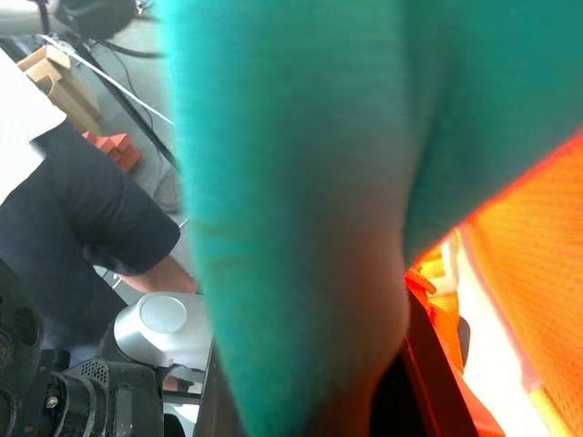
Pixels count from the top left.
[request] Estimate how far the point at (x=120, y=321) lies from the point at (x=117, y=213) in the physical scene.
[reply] 34.4 cm.
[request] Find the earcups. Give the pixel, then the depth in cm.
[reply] Earcups not visible.
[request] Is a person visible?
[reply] Yes.
